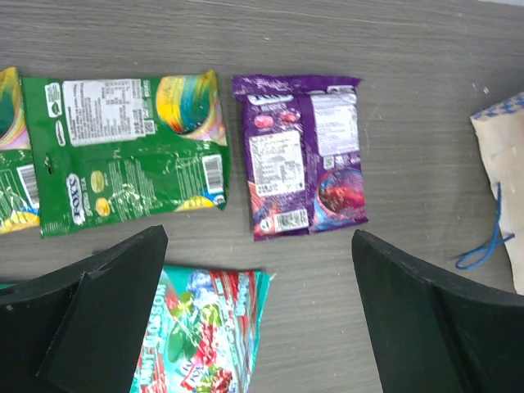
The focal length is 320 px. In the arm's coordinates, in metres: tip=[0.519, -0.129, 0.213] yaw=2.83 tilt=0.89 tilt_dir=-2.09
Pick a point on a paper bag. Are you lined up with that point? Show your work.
Paper bag: at (499, 124)
Going straight down, the gripper lands at: (215, 211)
Error right in the picture ≈ 0.336 m
Error up in the picture ≈ 0.103 m
Picture right, in the arm's axes = (cos(yaw), sin(yaw)) = (cos(2.83), sin(2.83)) = (-0.952, 0.307)
Picture up, in the arm's axes = (-sin(yaw), cos(yaw)) = (-0.307, -0.952)
Move = error right × picture right + error up × picture up = 0.336 × (-0.952, 0.307) + 0.103 × (-0.307, -0.952) = (-0.351, 0.005) m
New position = tip + move = (0.519, -0.129) + (-0.351, 0.005) = (0.168, -0.124) m
Distance to move = √((-0.351)² + 0.005²) = 0.351 m
Lined up (within 0.02 m)? 0.351 ≥ 0.02, so no
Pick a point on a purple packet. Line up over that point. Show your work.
Purple packet: at (299, 119)
Going straight down, the gripper lands at: (215, 211)
Error right in the picture ≈ 0.078 m
Error up in the picture ≈ 0.091 m
Picture right, in the arm's axes = (cos(yaw), sin(yaw)) = (cos(2.83), sin(2.83)) = (-0.952, 0.307)
Picture up, in the arm's axes = (-sin(yaw), cos(yaw)) = (-0.307, -0.952)
Move = error right × picture right + error up × picture up = 0.078 × (-0.952, 0.307) + 0.091 × (-0.307, -0.952) = (-0.102, -0.063) m
New position = tip + move = (0.519, -0.129) + (-0.102, -0.063) = (0.417, -0.192) m
Distance to move = √((-0.102)² + (-0.063)²) = 0.120 m
Already lined up (within 0.02 m)? 0.120 ≥ 0.02, so no
